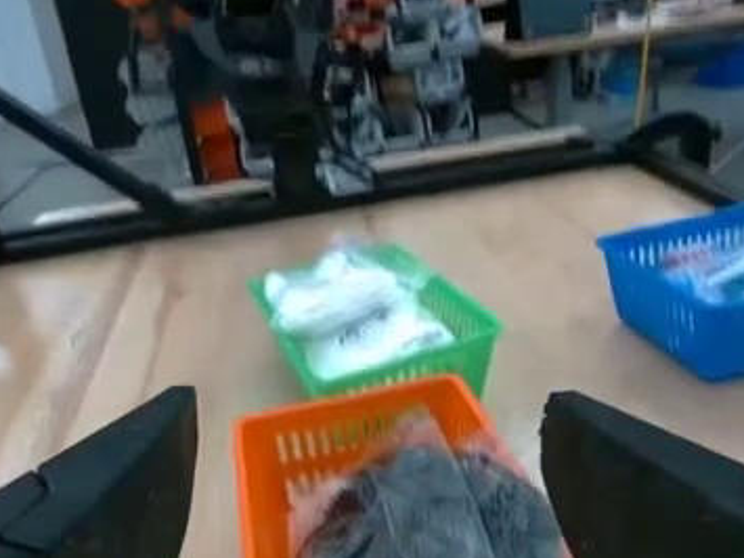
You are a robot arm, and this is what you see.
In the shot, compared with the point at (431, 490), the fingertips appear higher.
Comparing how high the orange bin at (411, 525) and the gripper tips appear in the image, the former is lower.
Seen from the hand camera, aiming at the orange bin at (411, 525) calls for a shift down.
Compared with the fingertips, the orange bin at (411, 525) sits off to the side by 3 centimetres to the right.
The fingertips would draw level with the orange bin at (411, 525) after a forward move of 12 centimetres.
